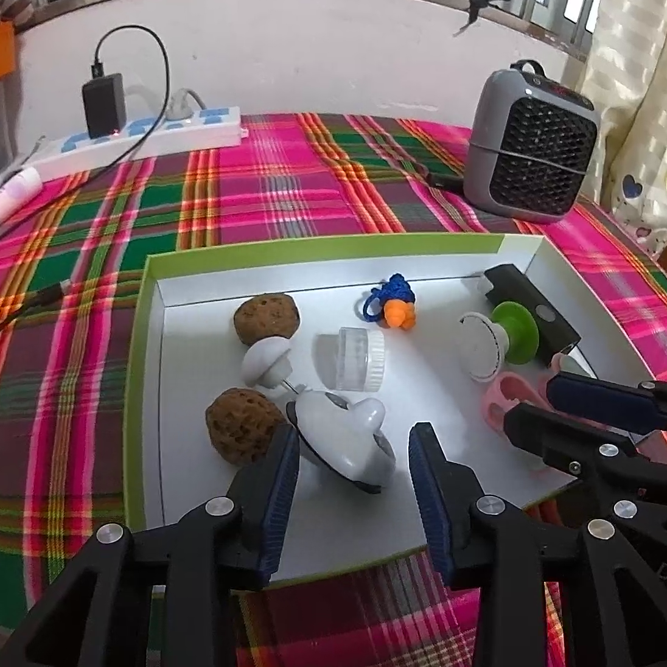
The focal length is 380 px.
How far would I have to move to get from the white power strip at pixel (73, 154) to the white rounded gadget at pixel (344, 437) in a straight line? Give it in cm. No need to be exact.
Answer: Around 38 centimetres.
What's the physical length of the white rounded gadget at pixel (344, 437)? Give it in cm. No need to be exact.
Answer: My estimate is 4 centimetres.
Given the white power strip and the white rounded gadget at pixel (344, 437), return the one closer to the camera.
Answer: The white rounded gadget, it seems.
